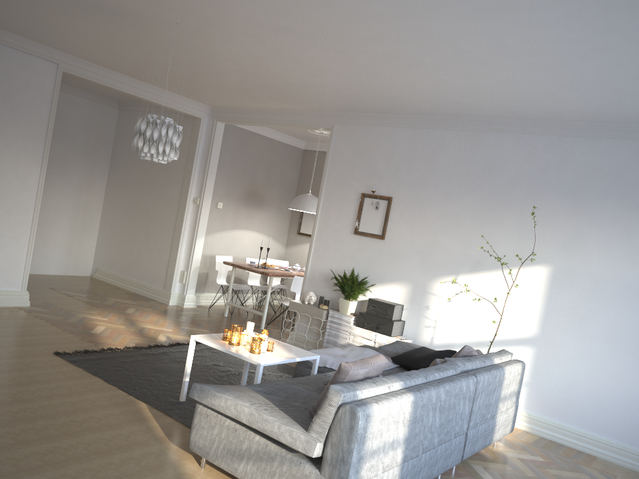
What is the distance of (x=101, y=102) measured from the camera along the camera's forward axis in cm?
877

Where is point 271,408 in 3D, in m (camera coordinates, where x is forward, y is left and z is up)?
(3.02, 0.25, -0.90)

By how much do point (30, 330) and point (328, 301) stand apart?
9.83 feet

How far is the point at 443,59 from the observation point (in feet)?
13.2

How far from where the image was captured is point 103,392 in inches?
163

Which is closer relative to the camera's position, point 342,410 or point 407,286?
point 342,410

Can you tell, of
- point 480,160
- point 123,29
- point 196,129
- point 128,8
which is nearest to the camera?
point 128,8

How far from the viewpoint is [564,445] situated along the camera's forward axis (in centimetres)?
489

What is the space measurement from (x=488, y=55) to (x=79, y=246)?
23.5 ft

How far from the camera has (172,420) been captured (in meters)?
3.87

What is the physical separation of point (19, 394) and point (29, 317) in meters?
2.29

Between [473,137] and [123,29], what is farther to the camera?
[473,137]

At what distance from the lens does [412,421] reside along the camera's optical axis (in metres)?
3.07

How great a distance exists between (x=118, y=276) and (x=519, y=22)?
7095mm

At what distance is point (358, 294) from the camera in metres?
6.14

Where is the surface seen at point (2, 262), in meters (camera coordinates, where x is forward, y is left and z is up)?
(6.07, 3.36, -0.24)

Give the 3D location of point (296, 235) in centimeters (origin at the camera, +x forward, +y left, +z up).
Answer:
(962, 38, 6)

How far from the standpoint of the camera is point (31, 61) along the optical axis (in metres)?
5.99

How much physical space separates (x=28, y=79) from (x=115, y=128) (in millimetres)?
3070

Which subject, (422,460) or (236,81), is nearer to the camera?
(422,460)

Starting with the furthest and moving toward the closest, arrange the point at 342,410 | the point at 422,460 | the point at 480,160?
the point at 480,160 → the point at 422,460 → the point at 342,410

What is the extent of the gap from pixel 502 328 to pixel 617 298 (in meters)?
1.02

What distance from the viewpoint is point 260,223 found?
30.0ft
